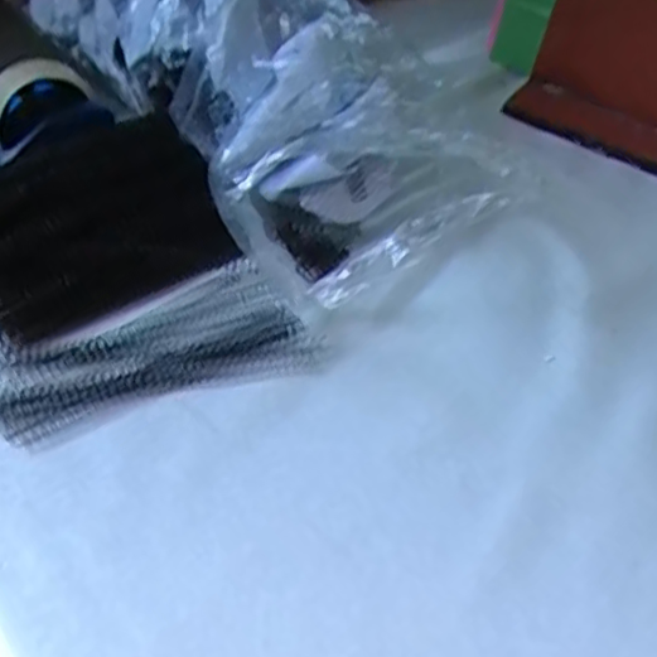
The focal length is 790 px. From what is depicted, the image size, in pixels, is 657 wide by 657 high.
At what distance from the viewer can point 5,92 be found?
601mm

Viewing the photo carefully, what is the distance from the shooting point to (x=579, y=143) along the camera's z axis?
84.6 centimetres

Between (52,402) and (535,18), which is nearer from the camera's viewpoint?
(52,402)

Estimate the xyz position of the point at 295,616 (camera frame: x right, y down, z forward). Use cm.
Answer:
(-1.8, 15.5, 42.1)

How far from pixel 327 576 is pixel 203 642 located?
0.251 feet

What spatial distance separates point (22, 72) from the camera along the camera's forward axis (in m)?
0.60

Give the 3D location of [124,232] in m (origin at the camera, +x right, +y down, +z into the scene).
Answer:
(-0.148, -0.069, 0.571)

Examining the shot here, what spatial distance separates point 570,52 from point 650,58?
7.8cm

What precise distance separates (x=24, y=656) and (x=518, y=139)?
2.142ft

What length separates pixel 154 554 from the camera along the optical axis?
0.44 m

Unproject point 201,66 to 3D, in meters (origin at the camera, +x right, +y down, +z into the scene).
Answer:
(-0.092, -0.189, 0.576)

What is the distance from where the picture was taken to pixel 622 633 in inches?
17.05

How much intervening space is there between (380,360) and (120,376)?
181mm

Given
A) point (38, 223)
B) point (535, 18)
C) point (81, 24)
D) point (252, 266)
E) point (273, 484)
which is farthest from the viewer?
point (535, 18)

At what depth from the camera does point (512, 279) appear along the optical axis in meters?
0.65

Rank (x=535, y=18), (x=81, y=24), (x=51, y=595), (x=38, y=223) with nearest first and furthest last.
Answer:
(x=51, y=595), (x=38, y=223), (x=81, y=24), (x=535, y=18)

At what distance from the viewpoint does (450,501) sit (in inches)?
19.18

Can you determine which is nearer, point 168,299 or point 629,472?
point 629,472

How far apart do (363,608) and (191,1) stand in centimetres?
48.1

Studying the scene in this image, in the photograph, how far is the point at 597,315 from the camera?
2.059 ft

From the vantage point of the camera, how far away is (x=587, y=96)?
86.3 cm

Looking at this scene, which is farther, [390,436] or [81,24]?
[81,24]

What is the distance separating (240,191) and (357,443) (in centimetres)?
17.6
